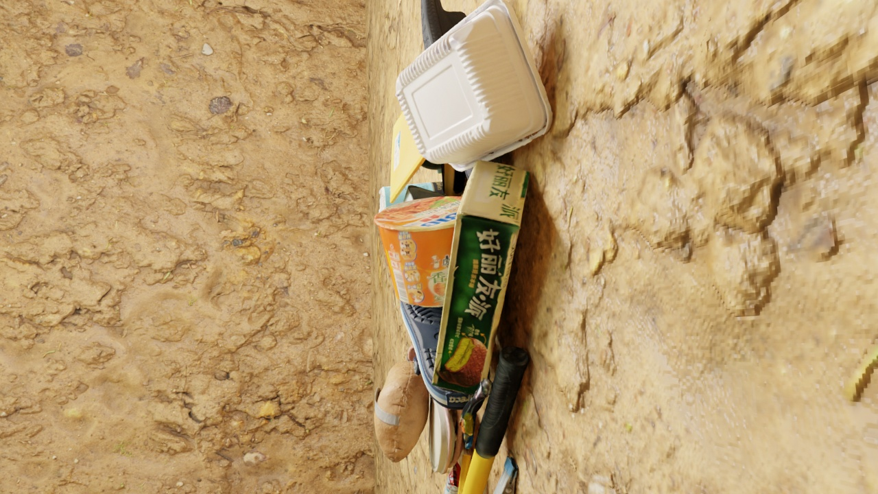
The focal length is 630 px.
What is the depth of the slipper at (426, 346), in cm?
84.8
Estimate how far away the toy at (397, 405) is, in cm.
98.5
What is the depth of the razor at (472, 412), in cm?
69.4
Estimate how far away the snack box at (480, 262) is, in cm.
68.2
